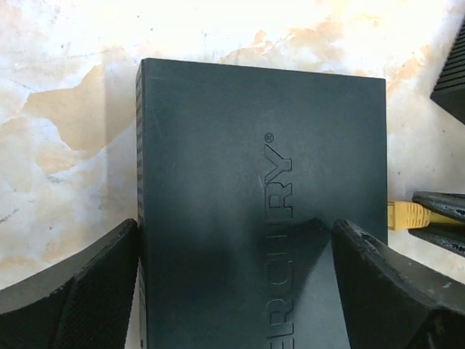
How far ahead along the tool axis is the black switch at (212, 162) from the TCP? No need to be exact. 12 millimeters
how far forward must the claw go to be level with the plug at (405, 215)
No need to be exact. 19 millimeters
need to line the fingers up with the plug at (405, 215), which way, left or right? right
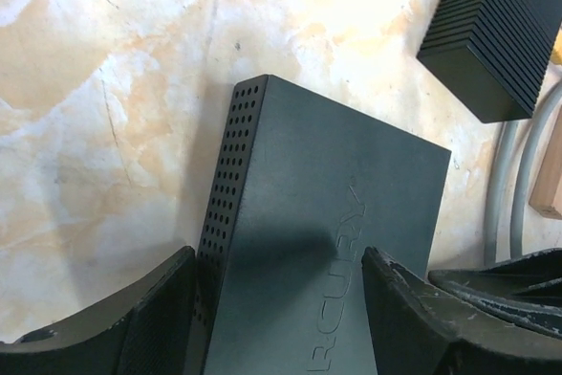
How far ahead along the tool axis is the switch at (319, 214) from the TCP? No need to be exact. 12 millimeters
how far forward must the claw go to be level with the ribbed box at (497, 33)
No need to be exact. 105 millimeters
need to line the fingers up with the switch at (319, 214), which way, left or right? right
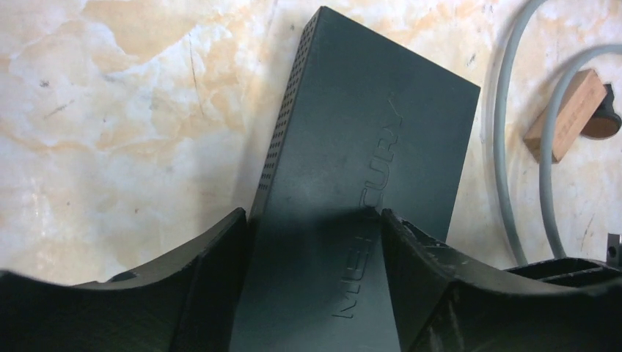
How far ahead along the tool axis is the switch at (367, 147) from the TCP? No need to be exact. 24 millimeters
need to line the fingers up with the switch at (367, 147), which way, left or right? right
